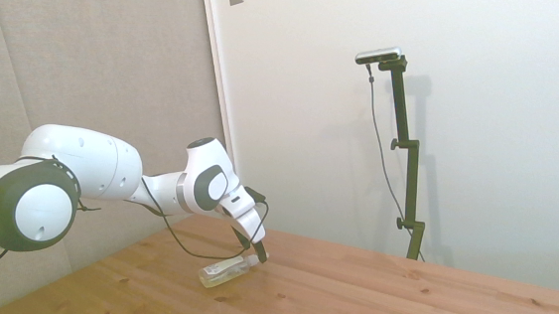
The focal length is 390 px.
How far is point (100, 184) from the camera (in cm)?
60.0
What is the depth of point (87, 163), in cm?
57.4
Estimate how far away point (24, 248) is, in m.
0.459
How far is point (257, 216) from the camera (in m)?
0.896
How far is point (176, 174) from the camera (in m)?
0.856
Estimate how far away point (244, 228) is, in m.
0.885
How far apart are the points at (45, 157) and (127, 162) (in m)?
0.125
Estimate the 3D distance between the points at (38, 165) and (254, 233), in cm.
50.8
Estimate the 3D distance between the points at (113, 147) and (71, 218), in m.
0.152
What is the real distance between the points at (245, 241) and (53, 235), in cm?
63.2
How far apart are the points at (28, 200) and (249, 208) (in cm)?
50.7
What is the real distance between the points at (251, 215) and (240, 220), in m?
0.028
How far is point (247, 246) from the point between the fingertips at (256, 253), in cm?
4.0
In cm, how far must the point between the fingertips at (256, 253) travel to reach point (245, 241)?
4.6
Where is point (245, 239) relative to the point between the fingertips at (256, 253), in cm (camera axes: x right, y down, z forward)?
-2.9, -3.3, 2.2
